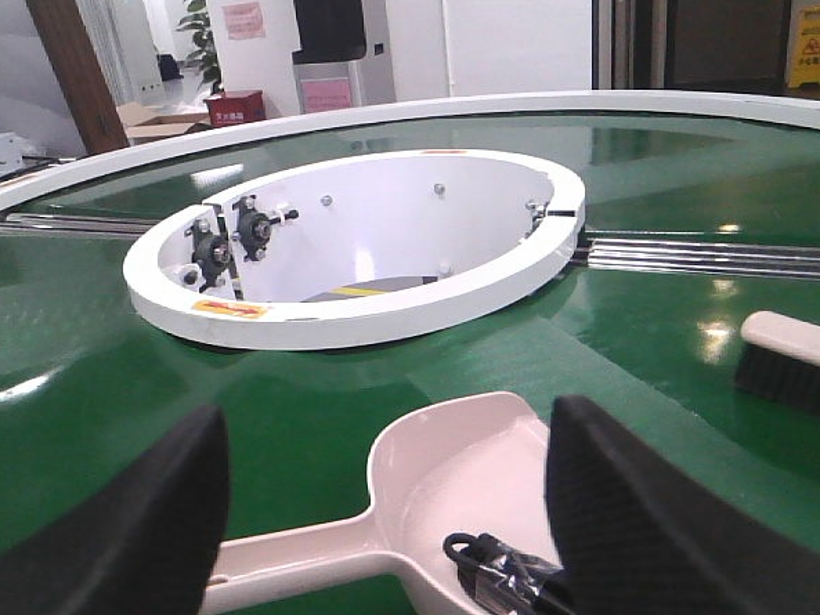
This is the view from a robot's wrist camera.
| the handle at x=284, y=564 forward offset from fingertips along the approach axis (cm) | 14.9 |
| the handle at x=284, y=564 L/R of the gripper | left |
